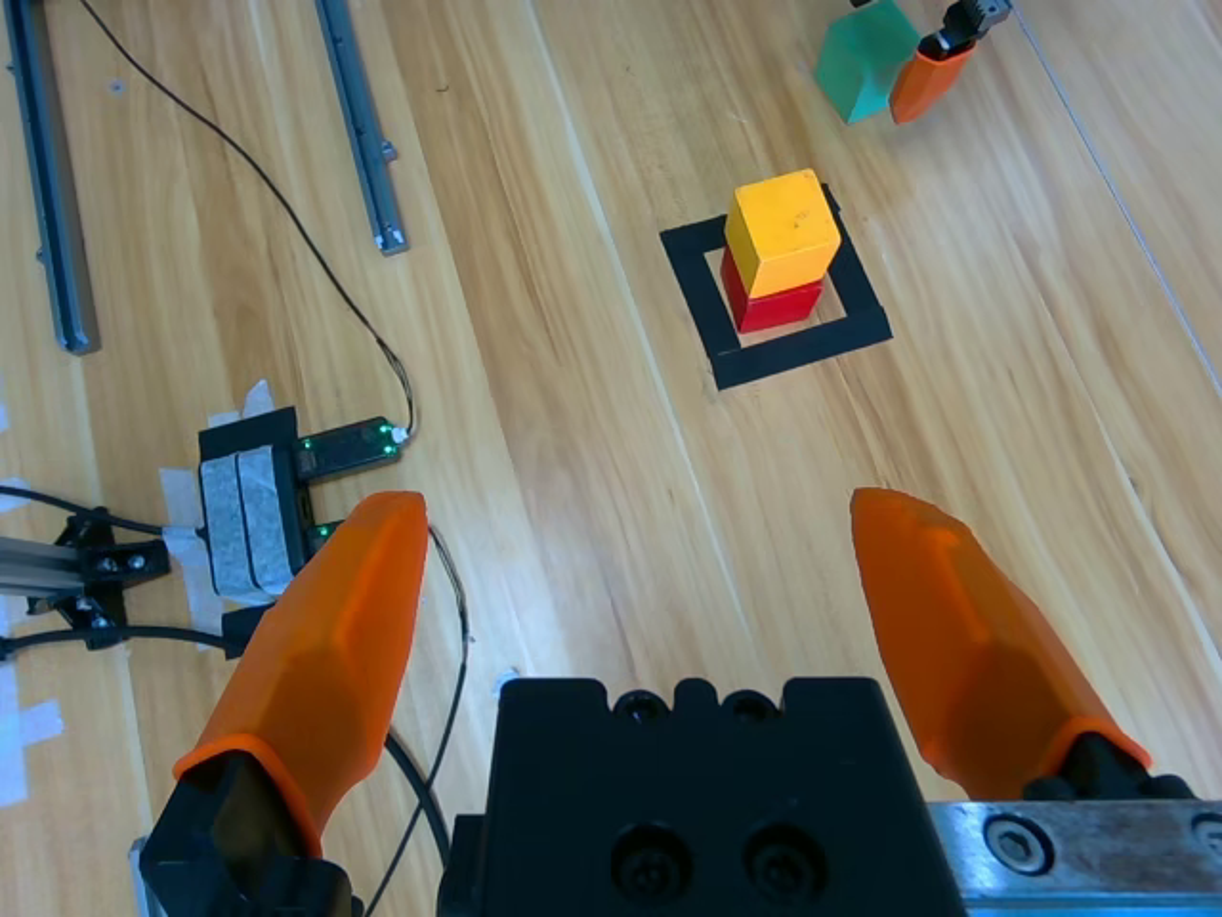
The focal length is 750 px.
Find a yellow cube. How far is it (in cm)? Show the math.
Position in the image: (783, 237)
Edge pixels: (765, 181), (797, 285)
Apparent size = √((797 - 765)² + (285 - 181)²) = 109 px
Physical size ≈ 5.1 cm
Depth = focal length · physical size / apparent size = 750 · 5.1 / 109 = 35.1 cm
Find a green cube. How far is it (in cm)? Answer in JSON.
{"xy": [871, 42], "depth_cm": 40.9}
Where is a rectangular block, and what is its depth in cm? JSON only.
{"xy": [760, 314], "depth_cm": 39.7}
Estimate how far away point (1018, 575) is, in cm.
38.3
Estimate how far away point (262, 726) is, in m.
0.087
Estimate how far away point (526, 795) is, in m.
0.071
